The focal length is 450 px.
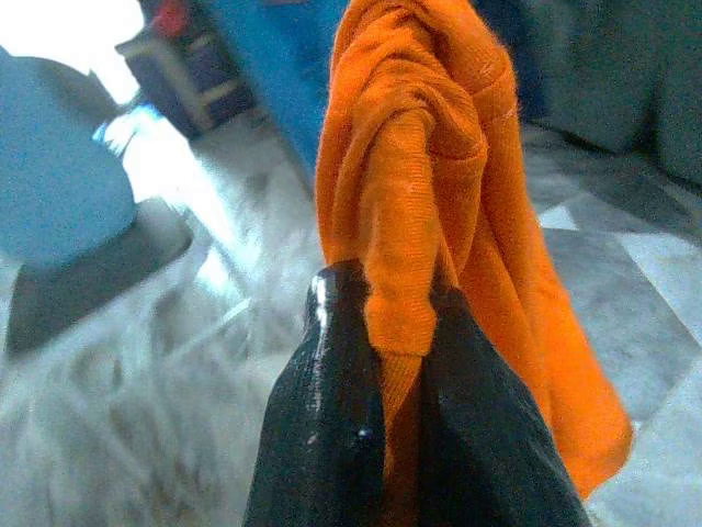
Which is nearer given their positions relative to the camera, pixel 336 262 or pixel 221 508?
pixel 336 262

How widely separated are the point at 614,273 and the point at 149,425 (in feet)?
3.58

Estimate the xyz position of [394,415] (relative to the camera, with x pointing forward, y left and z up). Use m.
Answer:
(0.063, -0.006, -0.021)

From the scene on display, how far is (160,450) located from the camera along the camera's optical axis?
37.73 inches

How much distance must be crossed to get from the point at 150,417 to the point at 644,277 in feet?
3.73

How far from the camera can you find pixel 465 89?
0.282 feet

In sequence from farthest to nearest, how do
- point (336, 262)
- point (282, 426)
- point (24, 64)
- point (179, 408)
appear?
1. point (179, 408)
2. point (24, 64)
3. point (336, 262)
4. point (282, 426)

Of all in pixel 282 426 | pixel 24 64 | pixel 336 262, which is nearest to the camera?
pixel 282 426

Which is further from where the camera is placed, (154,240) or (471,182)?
(154,240)

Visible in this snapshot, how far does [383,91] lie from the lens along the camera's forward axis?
0.250ft

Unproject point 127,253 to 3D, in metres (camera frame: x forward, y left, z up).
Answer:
(0.825, 0.423, 0.024)

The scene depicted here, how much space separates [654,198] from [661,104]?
0.702ft

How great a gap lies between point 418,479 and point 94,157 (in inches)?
37.21

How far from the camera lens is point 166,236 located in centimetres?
82.3

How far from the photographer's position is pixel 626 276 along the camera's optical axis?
3.021 ft

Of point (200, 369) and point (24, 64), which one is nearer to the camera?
point (24, 64)

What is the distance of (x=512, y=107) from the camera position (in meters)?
0.09

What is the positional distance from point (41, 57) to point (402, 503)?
1.05m

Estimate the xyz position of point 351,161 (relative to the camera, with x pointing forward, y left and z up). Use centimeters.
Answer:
(7.8, 0.0, 1.8)

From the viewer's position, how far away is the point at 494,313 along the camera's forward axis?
108mm

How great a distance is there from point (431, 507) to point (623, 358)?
927 mm

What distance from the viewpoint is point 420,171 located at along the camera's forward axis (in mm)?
72

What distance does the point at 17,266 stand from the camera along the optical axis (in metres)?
0.89
